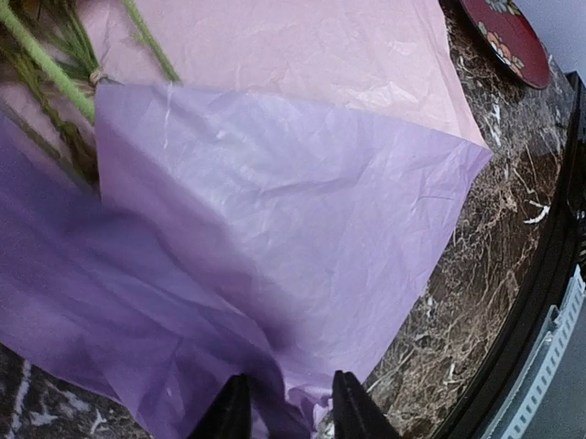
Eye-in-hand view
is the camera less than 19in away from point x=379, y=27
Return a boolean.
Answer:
True
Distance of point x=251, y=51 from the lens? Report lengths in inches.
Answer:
~6.5in
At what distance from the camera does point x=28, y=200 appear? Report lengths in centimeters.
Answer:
~12.1cm
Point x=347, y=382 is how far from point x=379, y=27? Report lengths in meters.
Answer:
~0.225m
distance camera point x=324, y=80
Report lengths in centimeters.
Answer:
~17.7cm
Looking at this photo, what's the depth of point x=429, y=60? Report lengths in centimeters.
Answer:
~20.0cm
